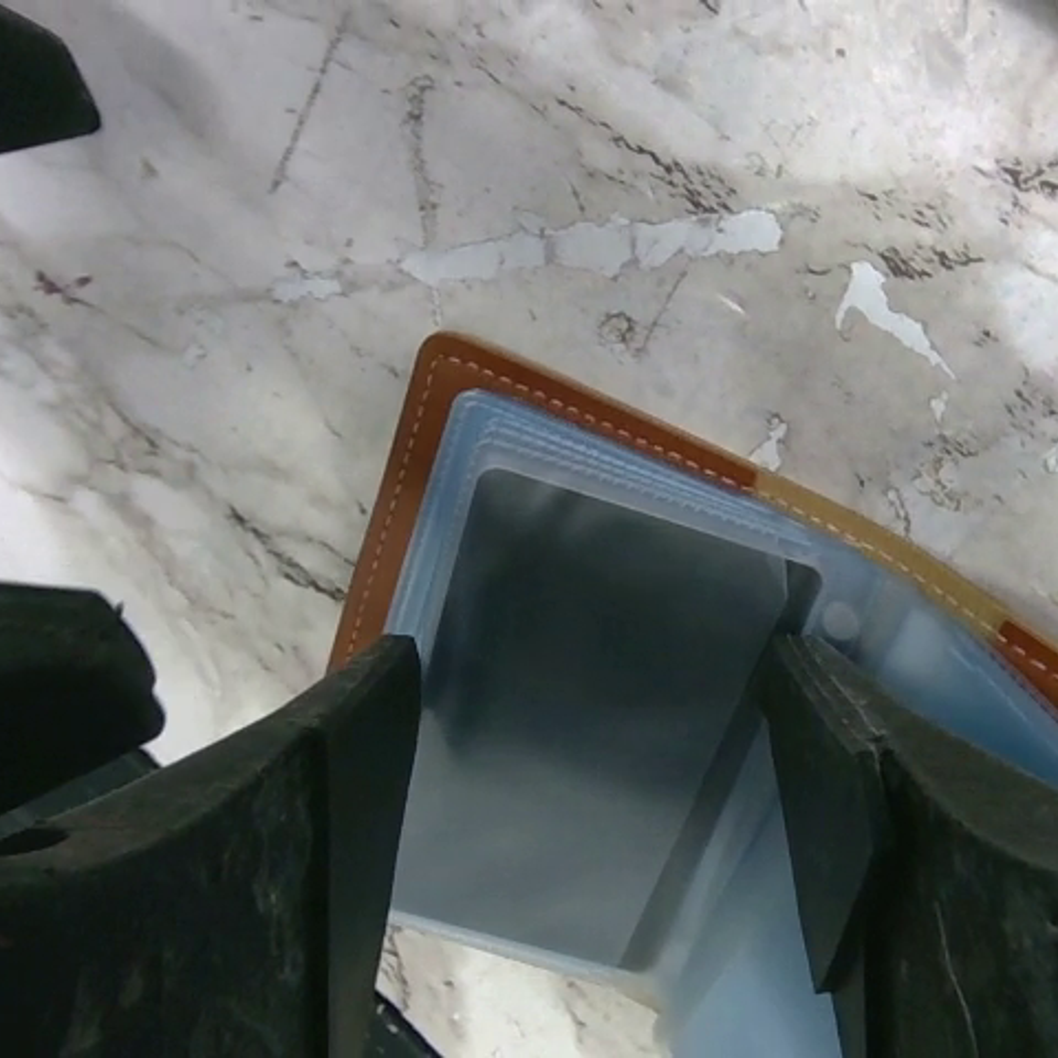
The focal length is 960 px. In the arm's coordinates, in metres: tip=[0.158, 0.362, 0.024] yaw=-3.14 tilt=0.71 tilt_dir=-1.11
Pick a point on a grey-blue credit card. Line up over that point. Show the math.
Grey-blue credit card: at (605, 664)
Spot straight below the gripper: (598, 653)
Gap right in the image ≈ 0.001 m
Gap up in the image ≈ -0.002 m
Image right, in the arm's axes = (cos(yaw), sin(yaw)) = (cos(-3.14), sin(-3.14)) = (-1.000, -0.002)
Image up, in the arm's axes = (-sin(yaw), cos(yaw)) = (0.002, -1.000)
Move = gap right × image right + gap up × image up = 0.001 × (-1.000, -0.002) + (-0.002) × (0.002, -1.000) = (-0.001, 0.002) m
New position = tip + move = (0.158, 0.362) + (-0.001, 0.002) = (0.157, 0.364) m
Distance to move = √((-0.001)² + 0.002²) = 0.002 m
Lined up before the move (within 0.02 m)? 0.002 < 0.02, so yes
